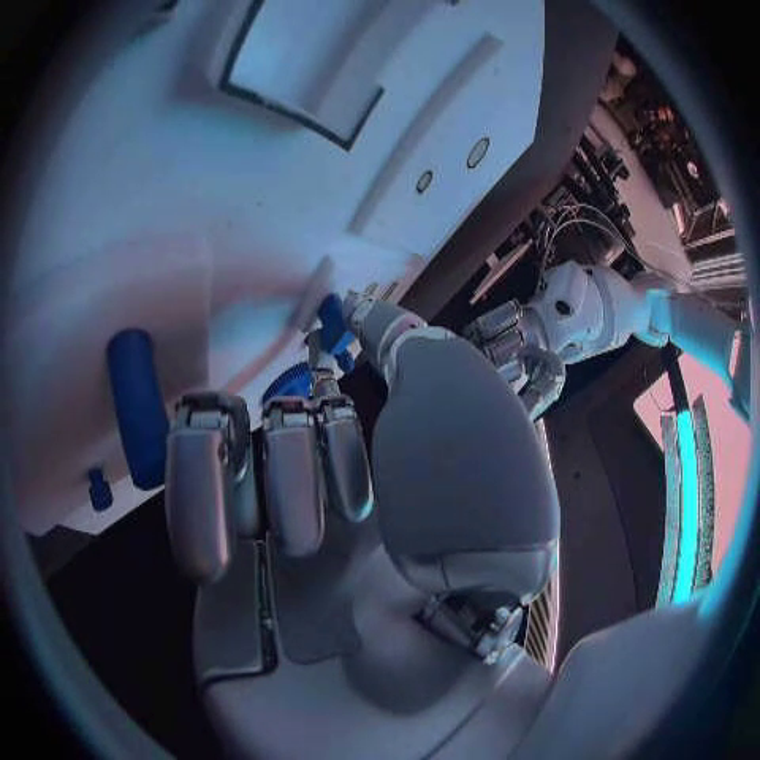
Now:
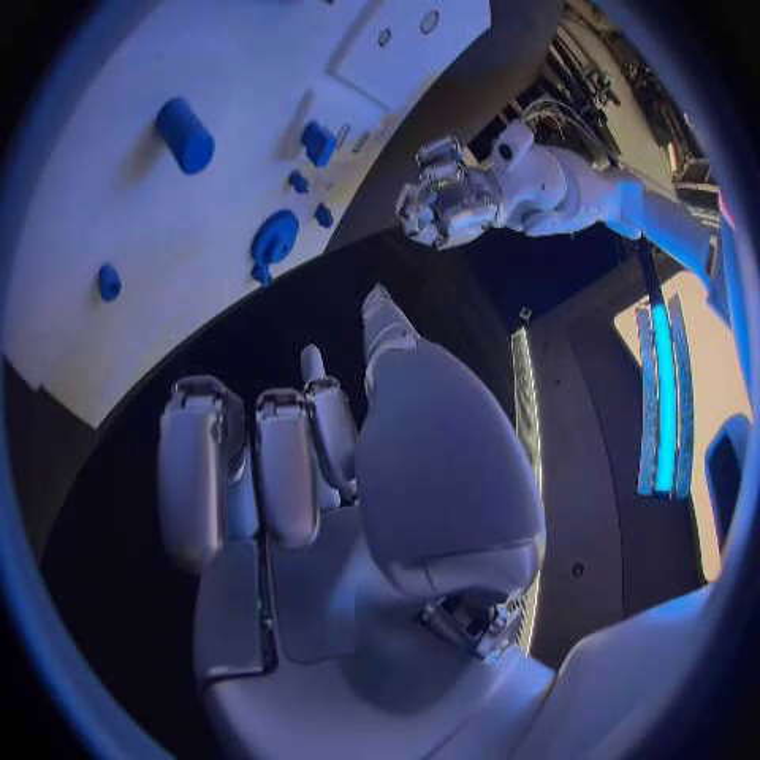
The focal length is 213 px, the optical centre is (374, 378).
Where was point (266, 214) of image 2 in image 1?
[279, 374]
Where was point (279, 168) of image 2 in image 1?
[291, 338]
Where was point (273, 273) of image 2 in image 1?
hidden
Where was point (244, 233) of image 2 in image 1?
[253, 395]
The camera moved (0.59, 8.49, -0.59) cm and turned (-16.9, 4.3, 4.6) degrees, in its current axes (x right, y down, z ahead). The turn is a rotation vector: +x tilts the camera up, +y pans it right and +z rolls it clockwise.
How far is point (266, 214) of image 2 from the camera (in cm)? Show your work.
Match in image 1: (279, 374)
Lens distortion: too large to triangulate
Depth ≈ 17.5 cm
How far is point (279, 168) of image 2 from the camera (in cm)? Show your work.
Match in image 1: (291, 338)
Lens distortion: too large to triangulate
Depth ≈ 13.9 cm
